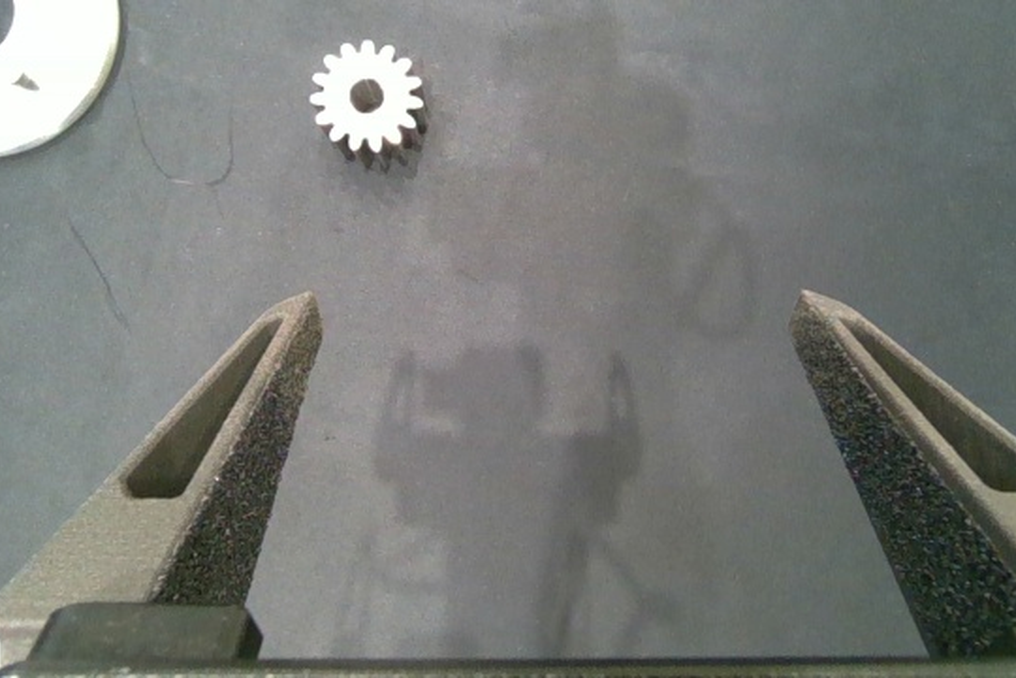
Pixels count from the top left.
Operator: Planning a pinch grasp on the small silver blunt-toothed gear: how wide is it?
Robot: 46 millimeters
